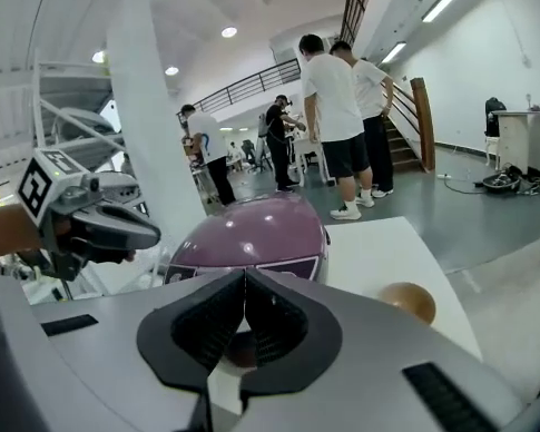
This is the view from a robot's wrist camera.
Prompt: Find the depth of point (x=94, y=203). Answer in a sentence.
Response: The distance between the camera and point (x=94, y=203) comes out to 0.152 metres.

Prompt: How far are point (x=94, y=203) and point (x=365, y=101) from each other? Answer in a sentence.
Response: The estimated distance from point (x=365, y=101) to point (x=94, y=203) is 2.118 metres.

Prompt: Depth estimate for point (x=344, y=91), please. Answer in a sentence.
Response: The depth of point (x=344, y=91) is 1.052 metres.

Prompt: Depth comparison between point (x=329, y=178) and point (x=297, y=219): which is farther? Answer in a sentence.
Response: In terms of distance to the camera, between point (x=329, y=178) and point (x=297, y=219) the larger belongs to point (x=329, y=178).

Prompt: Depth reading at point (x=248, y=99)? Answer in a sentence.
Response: The camera is separated from point (x=248, y=99) by 5.555 metres.

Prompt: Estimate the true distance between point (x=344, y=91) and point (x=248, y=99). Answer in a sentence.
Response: A string stretched from point (x=344, y=91) to point (x=248, y=99) would measure 5.918 metres.

